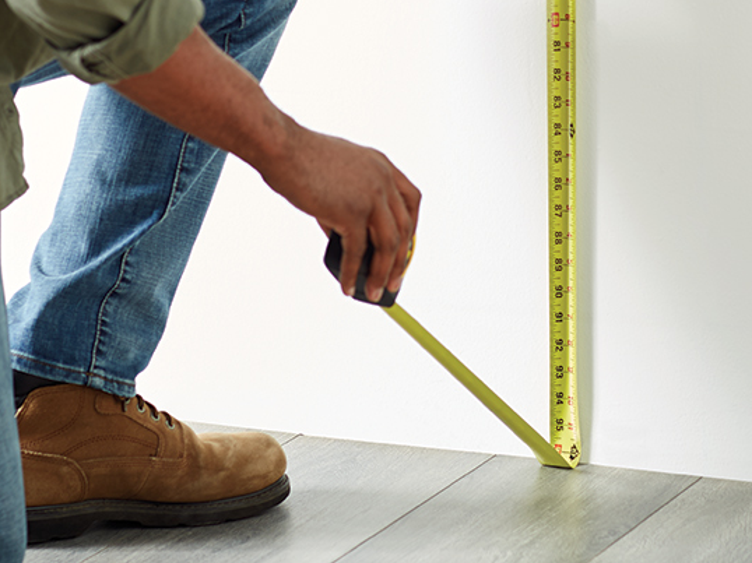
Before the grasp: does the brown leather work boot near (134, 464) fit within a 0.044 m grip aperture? No.
